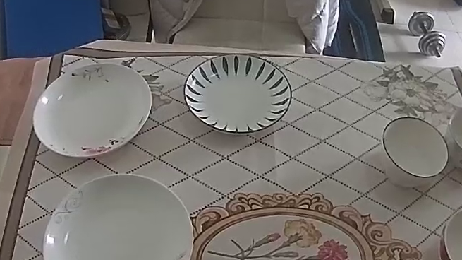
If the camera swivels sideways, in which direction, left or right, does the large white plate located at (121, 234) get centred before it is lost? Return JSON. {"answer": "left"}
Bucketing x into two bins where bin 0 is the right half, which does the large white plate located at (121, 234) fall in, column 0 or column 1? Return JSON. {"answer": "column 1"}
